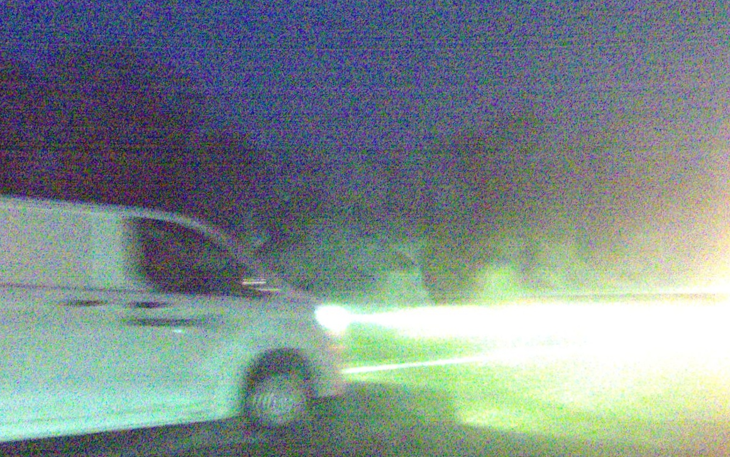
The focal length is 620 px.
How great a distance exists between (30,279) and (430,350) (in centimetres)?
704

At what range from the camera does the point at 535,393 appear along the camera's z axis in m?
7.07

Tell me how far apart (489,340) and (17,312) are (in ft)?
28.6

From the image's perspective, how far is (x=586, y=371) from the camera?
861 cm

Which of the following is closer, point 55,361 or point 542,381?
point 55,361

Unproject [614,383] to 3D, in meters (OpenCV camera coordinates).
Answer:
(3.19, 1.91, 7.93)

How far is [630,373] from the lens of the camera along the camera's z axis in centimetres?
866

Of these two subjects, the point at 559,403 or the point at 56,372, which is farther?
the point at 559,403

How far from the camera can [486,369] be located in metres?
8.77

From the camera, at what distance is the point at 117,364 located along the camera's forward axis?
483 cm

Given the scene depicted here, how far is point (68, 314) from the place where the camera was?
178 inches

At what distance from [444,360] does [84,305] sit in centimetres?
609

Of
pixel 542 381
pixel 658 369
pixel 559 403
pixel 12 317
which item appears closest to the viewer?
pixel 12 317

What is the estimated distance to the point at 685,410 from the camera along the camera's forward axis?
6511 millimetres

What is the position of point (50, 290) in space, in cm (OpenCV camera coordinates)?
(-236, 45, 455)

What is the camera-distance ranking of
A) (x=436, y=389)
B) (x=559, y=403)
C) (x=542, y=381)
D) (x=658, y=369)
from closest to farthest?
(x=559, y=403) < (x=436, y=389) < (x=542, y=381) < (x=658, y=369)

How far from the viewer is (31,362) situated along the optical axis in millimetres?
4256

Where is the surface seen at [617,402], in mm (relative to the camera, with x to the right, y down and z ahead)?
(2773, 1840, 6805)

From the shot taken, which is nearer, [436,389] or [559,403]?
[559,403]

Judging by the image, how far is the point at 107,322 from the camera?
4824 mm

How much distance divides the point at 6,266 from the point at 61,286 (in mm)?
462

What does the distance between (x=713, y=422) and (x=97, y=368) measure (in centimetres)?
570

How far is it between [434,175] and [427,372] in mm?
7049
